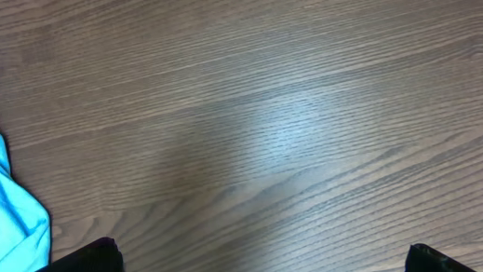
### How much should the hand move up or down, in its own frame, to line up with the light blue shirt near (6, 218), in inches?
The up/down move of the end effector in its own frame that lines it up with the light blue shirt near (6, 218) is 4.6 inches down.

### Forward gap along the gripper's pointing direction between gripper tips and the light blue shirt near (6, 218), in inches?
To be level with the light blue shirt near (6, 218), the gripper must still advance 6.3 inches.

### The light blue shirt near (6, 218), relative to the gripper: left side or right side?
The side of the gripper that the light blue shirt near (6, 218) is on is the left.

